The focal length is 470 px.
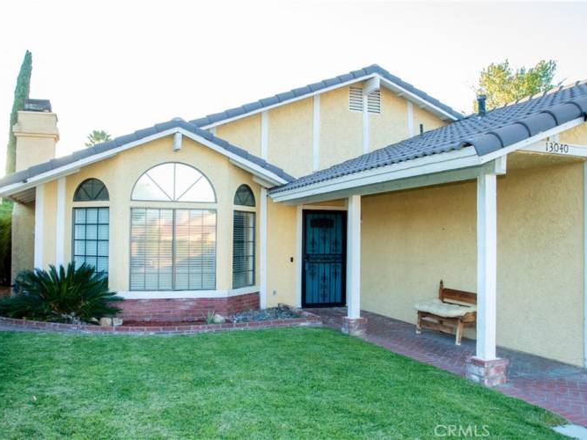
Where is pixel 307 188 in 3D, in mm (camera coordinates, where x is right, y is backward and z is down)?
(295, -9798, -653)

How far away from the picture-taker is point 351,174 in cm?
826

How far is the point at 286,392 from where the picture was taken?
18.5 feet

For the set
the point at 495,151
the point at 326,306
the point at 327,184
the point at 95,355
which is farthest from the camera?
the point at 326,306

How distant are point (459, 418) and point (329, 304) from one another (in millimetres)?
7772

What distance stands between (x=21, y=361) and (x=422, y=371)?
5675 millimetres

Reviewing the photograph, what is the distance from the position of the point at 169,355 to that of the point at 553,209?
6.49 meters

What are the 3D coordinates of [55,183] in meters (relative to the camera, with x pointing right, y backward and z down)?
(-5.33, -10.52, -0.82)

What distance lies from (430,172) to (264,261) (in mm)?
6126

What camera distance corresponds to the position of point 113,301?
9.90m

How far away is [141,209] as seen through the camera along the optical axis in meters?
10.1

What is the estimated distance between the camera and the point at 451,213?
31.9 ft

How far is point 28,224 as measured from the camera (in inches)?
527

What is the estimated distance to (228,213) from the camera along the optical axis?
10.7m

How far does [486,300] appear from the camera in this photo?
625 cm

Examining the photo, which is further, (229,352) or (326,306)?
(326,306)

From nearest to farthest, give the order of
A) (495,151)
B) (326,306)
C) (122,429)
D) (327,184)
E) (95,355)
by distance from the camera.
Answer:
(122,429) < (495,151) < (95,355) < (327,184) < (326,306)

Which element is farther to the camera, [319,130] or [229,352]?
[319,130]

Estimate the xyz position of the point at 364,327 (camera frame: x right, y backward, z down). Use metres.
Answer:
(1.42, -9.33, 2.14)

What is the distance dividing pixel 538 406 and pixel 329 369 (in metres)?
2.63

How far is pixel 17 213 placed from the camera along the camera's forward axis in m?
13.4

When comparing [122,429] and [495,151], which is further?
[495,151]

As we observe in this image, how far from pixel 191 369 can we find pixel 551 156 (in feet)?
19.2
